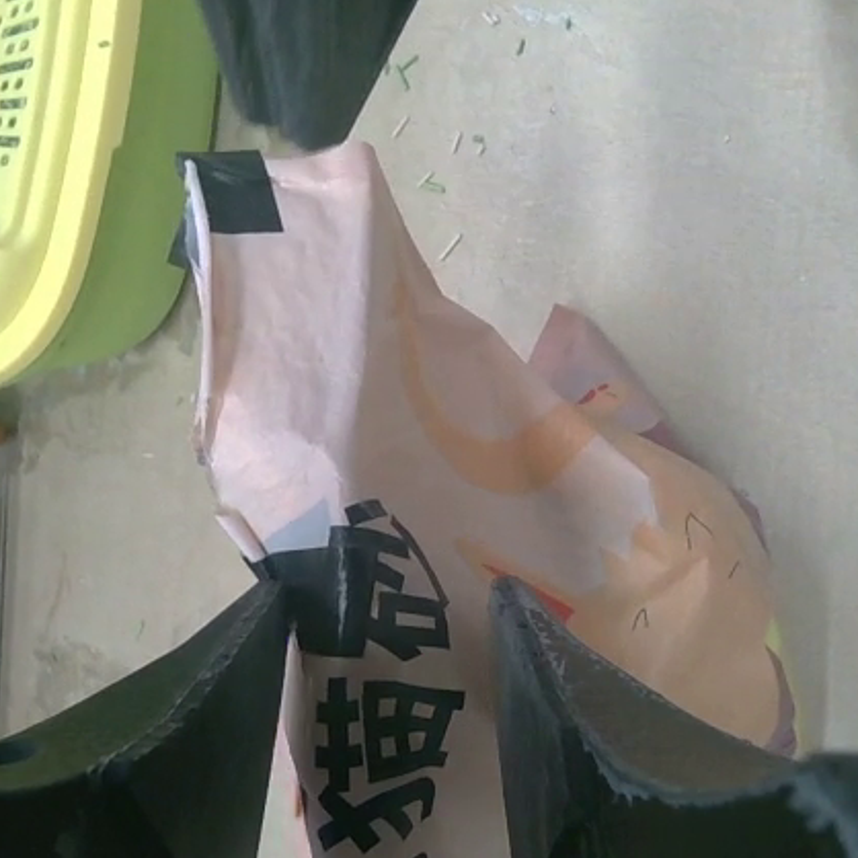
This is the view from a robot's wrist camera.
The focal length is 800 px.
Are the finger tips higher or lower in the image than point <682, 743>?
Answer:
In the image, the finger tips appear higher than point <682, 743>.
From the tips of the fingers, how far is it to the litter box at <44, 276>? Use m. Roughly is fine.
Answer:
It measures 0.20 m.
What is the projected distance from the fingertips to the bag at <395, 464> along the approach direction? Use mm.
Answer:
20 mm from the fingertips.
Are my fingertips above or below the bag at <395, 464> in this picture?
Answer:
The fingertips appear below the bag at <395, 464> in the picture.
